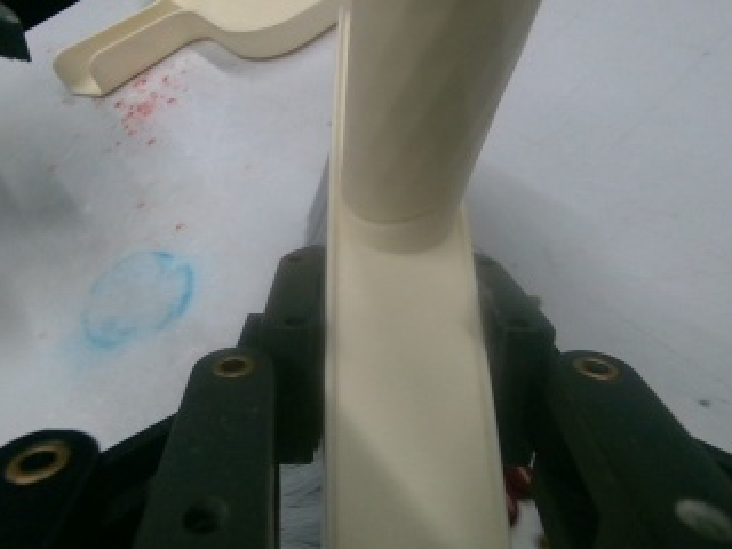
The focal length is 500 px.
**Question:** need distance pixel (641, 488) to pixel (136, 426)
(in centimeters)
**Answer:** 15.7 centimeters.

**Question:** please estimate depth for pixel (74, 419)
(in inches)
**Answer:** 6.7 inches.

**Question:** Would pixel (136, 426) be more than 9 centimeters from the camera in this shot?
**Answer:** Yep.

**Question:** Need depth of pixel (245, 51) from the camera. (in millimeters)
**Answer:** 271 millimeters.

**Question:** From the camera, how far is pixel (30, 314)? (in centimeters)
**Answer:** 20.2 centimeters.

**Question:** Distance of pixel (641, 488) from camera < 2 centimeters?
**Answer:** Nope.

